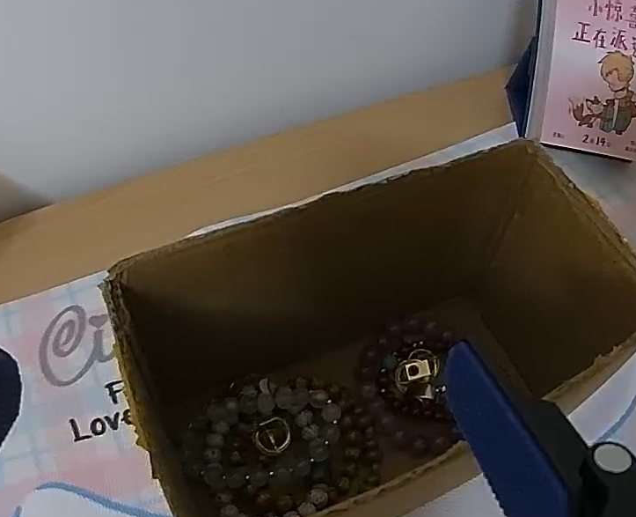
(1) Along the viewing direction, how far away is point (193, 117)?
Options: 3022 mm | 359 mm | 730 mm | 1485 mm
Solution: 359 mm
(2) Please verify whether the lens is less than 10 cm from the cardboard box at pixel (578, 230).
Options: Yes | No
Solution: No
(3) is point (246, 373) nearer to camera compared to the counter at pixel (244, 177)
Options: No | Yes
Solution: Yes
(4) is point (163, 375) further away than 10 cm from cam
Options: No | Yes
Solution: Yes
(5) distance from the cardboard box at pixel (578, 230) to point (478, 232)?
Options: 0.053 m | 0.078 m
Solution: 0.053 m
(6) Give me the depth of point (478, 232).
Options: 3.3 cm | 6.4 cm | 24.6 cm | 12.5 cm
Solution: 24.6 cm
